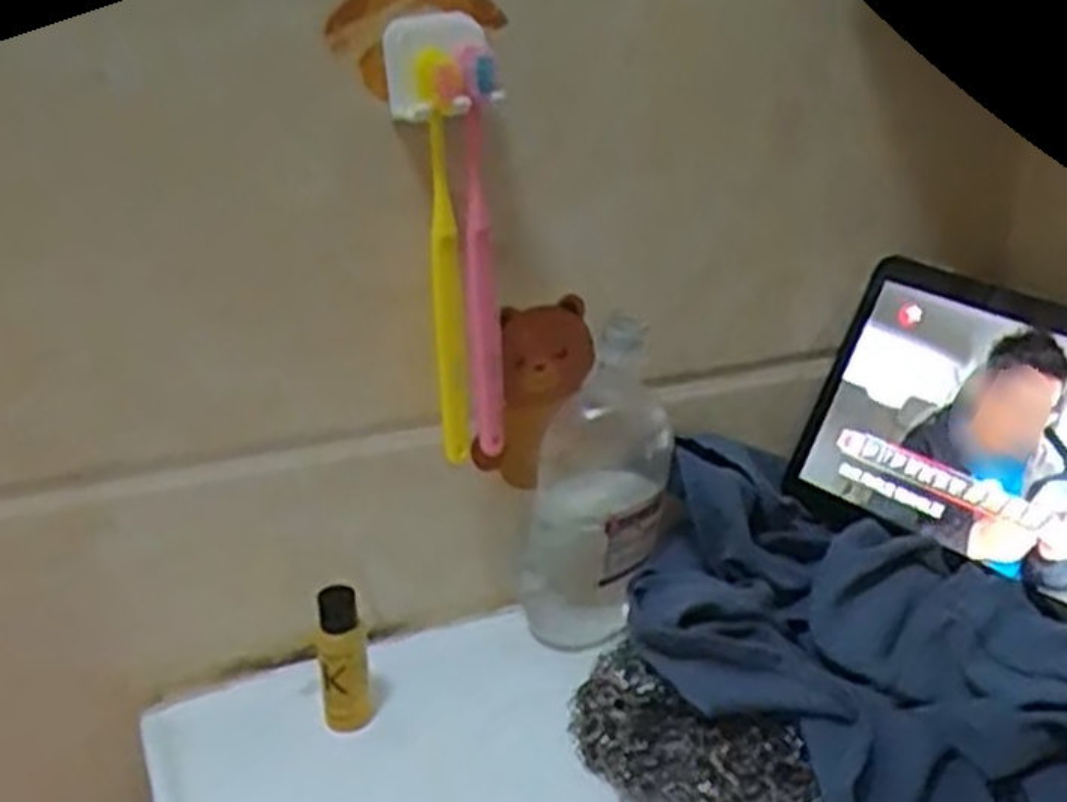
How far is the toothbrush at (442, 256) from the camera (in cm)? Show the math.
Opposite edges: (437, 49), (450, 463)
Real span parallel to the image plane ≈ 17.9 cm
Span in pixels = sqrt((450 - 437)^2 + (463 - 49)^2) = 414 px
Focal length ≈ 1140 px
Depth = focal length * real span / span in pixels = 1140 * 17.9 / 414 = 49.3 cm
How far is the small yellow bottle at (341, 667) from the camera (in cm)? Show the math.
Opposite edges: (335, 584), (350, 731)
Real span parallel to the image plane ≈ 6.7 cm
Span in pixels = sqrt((350 - 335)^2 + (731 - 584)^2) = 148 px
Depth = focal length * real span / span in pixels = 1140 * 6.7 / 148 = 51.6 cm
